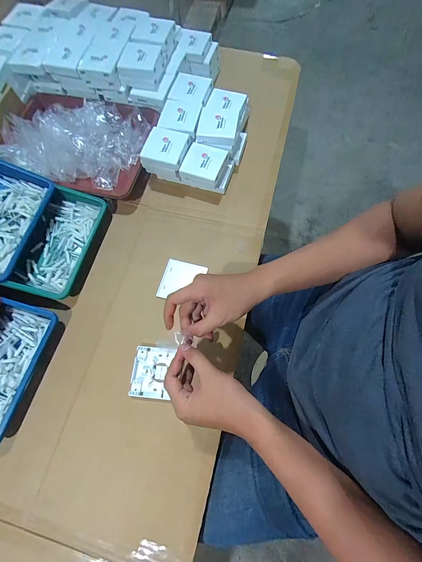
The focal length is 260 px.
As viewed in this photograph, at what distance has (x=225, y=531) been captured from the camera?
1.343ft

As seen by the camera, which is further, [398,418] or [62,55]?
[62,55]

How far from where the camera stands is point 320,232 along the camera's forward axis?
1.382m

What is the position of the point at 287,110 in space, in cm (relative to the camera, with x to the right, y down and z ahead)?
(29.4, -65.9, 100.1)

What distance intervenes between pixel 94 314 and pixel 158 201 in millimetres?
292

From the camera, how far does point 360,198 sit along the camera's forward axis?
55.19 inches

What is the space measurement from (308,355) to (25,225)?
1.905ft

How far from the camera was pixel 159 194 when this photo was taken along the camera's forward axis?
612 millimetres

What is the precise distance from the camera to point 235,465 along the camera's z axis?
0.414m

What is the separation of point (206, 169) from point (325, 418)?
19.40 inches

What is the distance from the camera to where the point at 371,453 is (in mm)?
272

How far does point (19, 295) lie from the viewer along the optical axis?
1.614ft

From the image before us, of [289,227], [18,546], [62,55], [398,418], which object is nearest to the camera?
[398,418]

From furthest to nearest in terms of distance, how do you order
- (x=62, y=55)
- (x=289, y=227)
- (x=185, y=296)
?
(x=289, y=227) > (x=62, y=55) > (x=185, y=296)

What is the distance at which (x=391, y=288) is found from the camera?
316 millimetres

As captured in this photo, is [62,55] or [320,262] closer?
[320,262]

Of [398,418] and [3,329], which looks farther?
[3,329]

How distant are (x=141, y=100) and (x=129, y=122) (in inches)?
2.20

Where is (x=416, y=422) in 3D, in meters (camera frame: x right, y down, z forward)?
(0.187, 0.130, 0.236)

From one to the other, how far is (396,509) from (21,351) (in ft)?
1.953

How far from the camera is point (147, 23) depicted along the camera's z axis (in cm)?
60.5

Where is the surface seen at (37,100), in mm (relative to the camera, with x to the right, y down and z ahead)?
(-433, -452, 646)

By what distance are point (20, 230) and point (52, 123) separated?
28.0 centimetres
